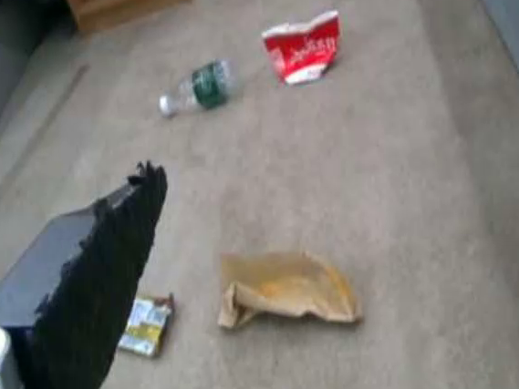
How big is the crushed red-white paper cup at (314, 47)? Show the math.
True size ≈ 14.7 cm
Edge pixels: (271, 59), (339, 41)
Size in the image = √((339 − 271)² + (59 − 41)²) = 70 px
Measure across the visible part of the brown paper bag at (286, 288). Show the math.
True size ≈ 16.0 cm
Edge pixels: (222, 291), (349, 287)
Size in the image = √((349 − 222)² + (291 − 287)²) = 127 px
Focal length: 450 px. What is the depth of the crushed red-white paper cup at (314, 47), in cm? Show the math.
Depth = focal length × true size / size in the image = 450 × 14.7 / 70 = 94.5 cm
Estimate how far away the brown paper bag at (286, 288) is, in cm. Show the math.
Depth = focal length × true size / size in the image = 450 × 16.0 / 127 = 56.7 cm
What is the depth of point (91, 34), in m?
1.518
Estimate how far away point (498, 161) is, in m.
0.643
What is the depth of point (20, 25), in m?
1.490
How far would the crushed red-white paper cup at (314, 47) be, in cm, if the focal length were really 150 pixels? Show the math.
Depth = focal length × true size / size in the image = 150 × 14.7 / 70 = 31.5 cm
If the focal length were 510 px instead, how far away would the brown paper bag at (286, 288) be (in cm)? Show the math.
Depth = focal length × true size / size in the image = 510 × 16.0 / 127 = 64.3 cm
